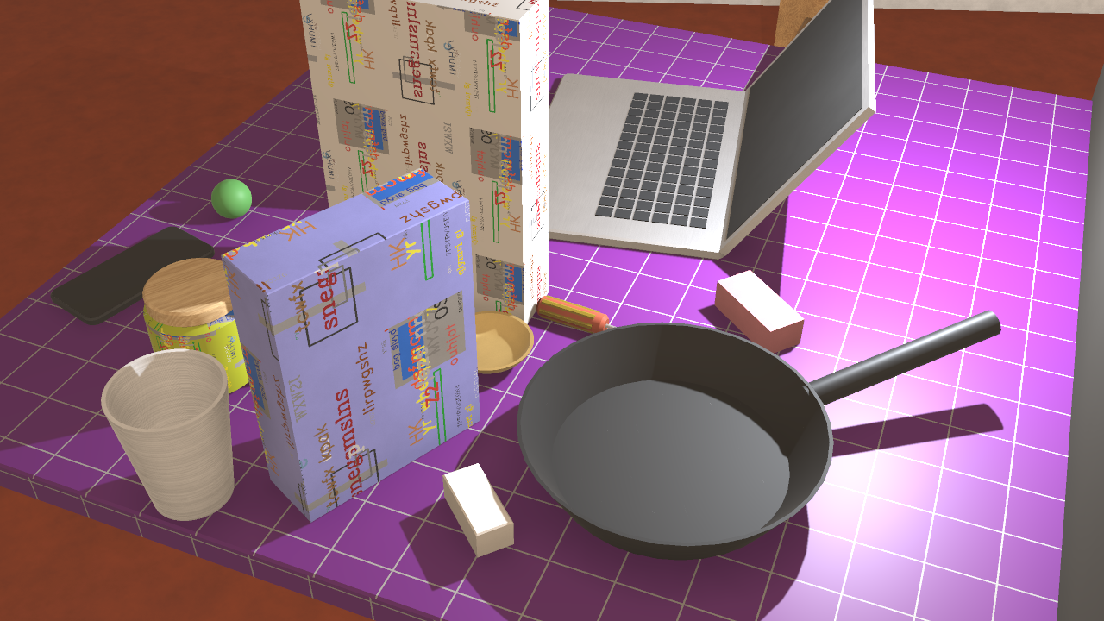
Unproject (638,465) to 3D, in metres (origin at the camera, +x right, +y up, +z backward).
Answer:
(0.068, -0.121, -0.889)

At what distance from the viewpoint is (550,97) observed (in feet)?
4.465

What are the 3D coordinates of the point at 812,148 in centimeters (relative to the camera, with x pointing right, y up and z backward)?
(23.7, 14.7, -103.6)

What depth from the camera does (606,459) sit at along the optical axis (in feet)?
2.933

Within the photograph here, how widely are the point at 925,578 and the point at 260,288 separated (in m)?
0.502

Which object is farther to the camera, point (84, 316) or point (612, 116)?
point (612, 116)

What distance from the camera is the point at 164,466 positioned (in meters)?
0.800

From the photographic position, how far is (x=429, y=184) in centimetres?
81.2

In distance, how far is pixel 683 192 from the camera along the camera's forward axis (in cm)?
117.7

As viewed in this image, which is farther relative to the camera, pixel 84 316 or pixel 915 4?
pixel 915 4

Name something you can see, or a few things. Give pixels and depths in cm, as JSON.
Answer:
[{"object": "pan", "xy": [693, 431], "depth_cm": 91.8}, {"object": "ball", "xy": [231, 198], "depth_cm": 113.3}]

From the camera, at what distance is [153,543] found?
70.78 inches

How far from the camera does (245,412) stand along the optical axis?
93.9 centimetres

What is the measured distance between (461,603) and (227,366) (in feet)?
0.961

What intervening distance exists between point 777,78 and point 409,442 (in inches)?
25.10

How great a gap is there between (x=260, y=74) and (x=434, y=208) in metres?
2.418

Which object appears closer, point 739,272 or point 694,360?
point 694,360

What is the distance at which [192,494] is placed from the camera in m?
0.829
